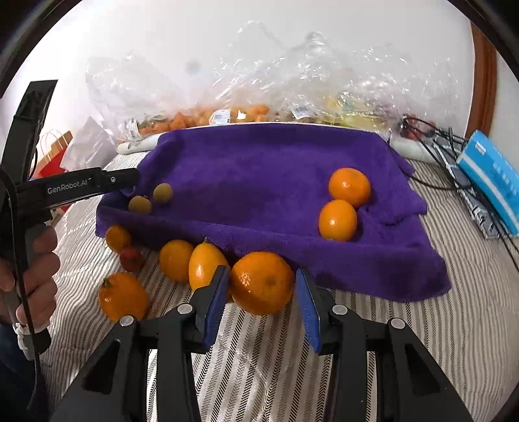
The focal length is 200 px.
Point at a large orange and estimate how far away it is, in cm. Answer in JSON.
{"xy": [262, 282], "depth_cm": 10.2}
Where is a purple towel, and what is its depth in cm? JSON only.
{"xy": [259, 182], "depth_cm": 22.8}
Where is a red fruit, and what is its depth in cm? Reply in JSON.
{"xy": [131, 259], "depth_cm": 15.6}
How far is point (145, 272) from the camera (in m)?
0.164
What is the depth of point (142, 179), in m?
0.234
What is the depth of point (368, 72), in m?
0.239
